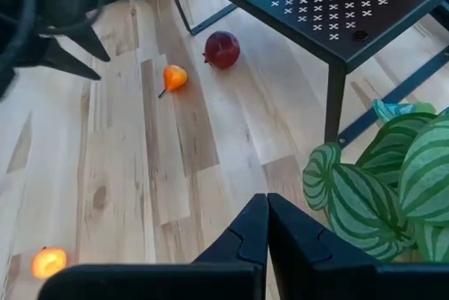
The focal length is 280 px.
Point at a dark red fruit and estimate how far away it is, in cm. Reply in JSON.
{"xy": [222, 54], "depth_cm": 37.6}
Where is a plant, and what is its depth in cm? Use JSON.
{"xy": [423, 194], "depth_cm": 14.8}
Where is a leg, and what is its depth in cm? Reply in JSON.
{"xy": [337, 69], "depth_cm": 19.4}
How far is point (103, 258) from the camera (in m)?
0.299
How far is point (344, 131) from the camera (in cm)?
31.0
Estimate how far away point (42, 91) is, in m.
0.473
